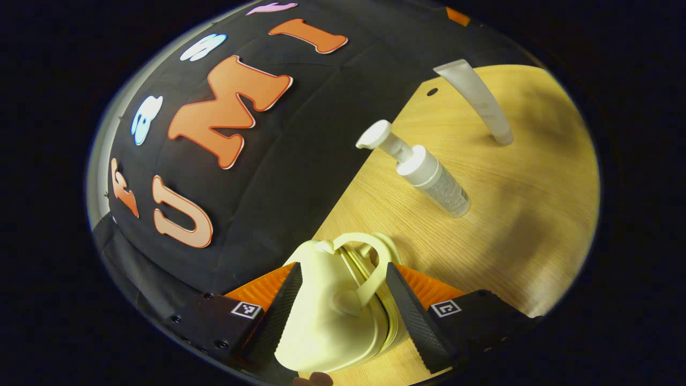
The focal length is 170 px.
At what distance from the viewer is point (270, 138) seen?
47.1 centimetres

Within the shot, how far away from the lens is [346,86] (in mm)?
483

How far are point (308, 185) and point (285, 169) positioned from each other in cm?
9.8

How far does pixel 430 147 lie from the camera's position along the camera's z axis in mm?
359

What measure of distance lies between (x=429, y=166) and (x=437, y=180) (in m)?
0.024

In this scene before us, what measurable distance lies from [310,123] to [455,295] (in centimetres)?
56.3

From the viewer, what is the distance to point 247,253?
599mm

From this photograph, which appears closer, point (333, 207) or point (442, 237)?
point (442, 237)

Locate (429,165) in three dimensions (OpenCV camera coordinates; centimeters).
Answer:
(9.5, -3.8, 16.7)

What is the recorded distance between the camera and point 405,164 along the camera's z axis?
0.596 feet

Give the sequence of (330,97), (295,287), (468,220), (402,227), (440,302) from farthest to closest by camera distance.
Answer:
1. (330,97)
2. (402,227)
3. (468,220)
4. (295,287)
5. (440,302)

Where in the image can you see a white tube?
[477,102]

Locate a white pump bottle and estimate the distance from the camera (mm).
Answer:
(431, 180), 176 mm

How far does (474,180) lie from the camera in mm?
224

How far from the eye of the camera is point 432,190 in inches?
7.33

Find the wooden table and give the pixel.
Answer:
(525, 214)

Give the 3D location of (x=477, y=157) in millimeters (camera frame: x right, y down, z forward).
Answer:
(246, -78, 232)

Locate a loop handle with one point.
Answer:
(375, 262)

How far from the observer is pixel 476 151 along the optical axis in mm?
238

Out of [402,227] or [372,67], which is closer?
[402,227]

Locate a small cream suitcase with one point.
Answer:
[321,321]

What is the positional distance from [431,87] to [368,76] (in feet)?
0.807
